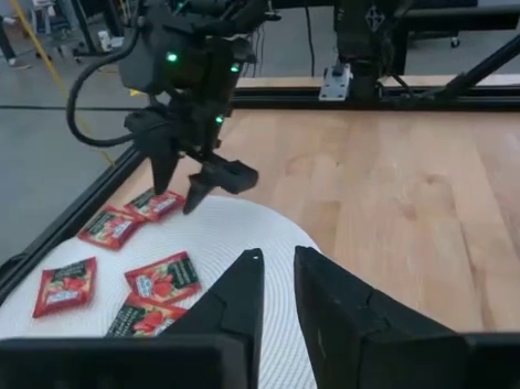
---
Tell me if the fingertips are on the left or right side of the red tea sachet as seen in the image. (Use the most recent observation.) right
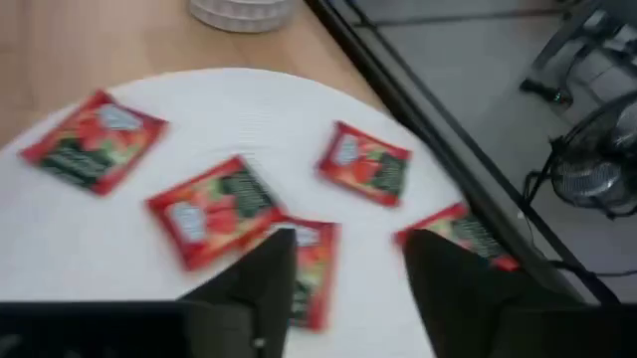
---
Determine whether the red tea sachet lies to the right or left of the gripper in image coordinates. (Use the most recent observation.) left
